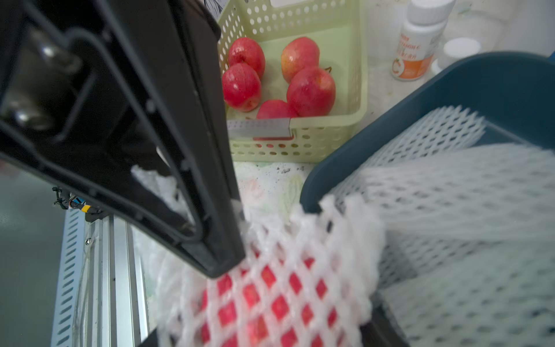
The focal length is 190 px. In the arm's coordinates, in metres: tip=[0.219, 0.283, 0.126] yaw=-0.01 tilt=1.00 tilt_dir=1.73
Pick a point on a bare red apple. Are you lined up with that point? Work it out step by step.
Bare red apple: pixel (301, 52)
Going straight down, the gripper lands at: (303, 295)
Error right in the image ≈ 0.025 m
Error up in the image ≈ 0.272 m
Image right, in the arm's axes = (cos(yaw), sin(yaw)) = (cos(-0.01), sin(-0.01)) = (1.000, -0.010)
Image up, in the arm's axes = (-sin(yaw), cos(yaw)) = (0.010, 1.000)
Move = error right * image right + error up * image up = 0.025 * (1.000, -0.010) + 0.272 * (0.010, 1.000) = (0.028, 0.272) m
Goal = tip + move = (0.219, 0.283) + (0.028, 0.272) = (0.247, 0.555) m
Length of the move = sqrt(0.028^2 + 0.272^2) = 0.273 m
Lined up (within 0.02 m)? 0.273 >= 0.02, so no
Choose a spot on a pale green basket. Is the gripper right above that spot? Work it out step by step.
Pale green basket: pixel (326, 20)
Going straight down, the gripper lands at: (303, 295)
Error right in the image ≈ 0.075 m
Error up in the image ≈ 0.400 m
Image right, in the arm's axes = (cos(yaw), sin(yaw)) = (cos(-0.01), sin(-0.01)) = (1.000, -0.010)
Image up, in the arm's axes = (-sin(yaw), cos(yaw)) = (0.010, 1.000)
Move = error right * image right + error up * image up = 0.075 * (1.000, -0.010) + 0.400 * (0.010, 1.000) = (0.079, 0.399) m
Goal = tip + move = (0.219, 0.283) + (0.079, 0.399) = (0.298, 0.682) m
Length of the move = sqrt(0.079^2 + 0.399^2) = 0.407 m
Lined up (within 0.02 m)? 0.407 >= 0.02, so no
